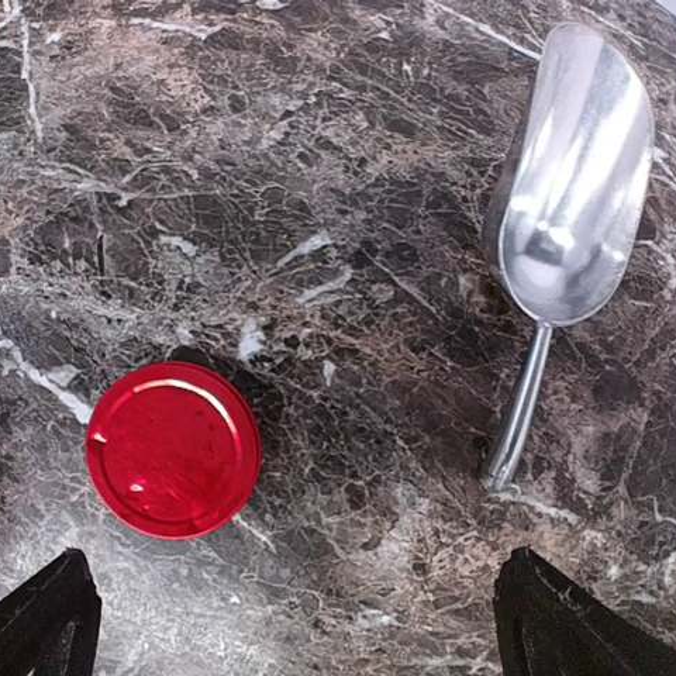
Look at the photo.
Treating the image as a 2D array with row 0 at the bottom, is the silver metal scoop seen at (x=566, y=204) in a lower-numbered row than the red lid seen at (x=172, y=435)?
no

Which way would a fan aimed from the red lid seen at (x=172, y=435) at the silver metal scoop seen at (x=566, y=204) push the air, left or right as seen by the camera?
right

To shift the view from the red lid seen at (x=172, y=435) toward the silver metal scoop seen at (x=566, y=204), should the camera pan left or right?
right

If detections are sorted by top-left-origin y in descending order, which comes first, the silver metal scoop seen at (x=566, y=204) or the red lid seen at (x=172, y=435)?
the red lid

